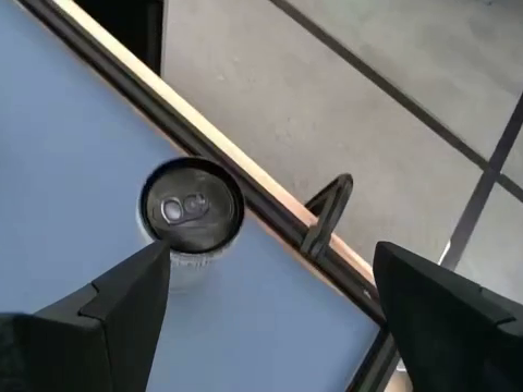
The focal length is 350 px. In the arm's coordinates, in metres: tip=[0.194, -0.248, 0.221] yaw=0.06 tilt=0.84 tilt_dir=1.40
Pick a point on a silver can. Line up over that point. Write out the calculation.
Silver can: pixel (190, 212)
Spot straight below the gripper: (194, 326)
Offset right in the image ≈ -0.023 m
Offset up in the image ≈ 0.038 m
Image right, in the arm's axes = (cos(yaw), sin(yaw)) = (cos(0.06), sin(0.06)) = (0.998, 0.060)
Image up, in the arm's axes = (-sin(yaw), cos(yaw)) = (-0.060, 0.998)
Move = offset right × image right + offset up × image up = -0.023 × (0.998, 0.060) + 0.038 × (-0.060, 0.998) = (-0.025, 0.037) m
New position = tip + move = (0.194, -0.248) + (-0.025, 0.037) = (0.169, -0.211) m
Length of the move = √((-0.025)² + 0.037²) = 0.045 m
Lined up to begin with (within 0.02 m)? 0.045 ≥ 0.02, so no
